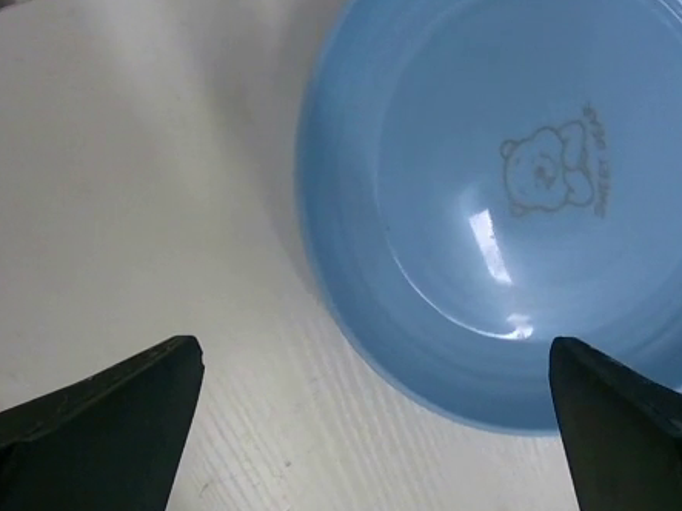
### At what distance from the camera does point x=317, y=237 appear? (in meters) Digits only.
0.217

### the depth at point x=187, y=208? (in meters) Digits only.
0.227

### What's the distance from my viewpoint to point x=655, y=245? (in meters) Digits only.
0.240

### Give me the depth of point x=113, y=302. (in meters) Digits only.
0.233

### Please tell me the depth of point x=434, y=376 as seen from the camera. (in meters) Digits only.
0.241

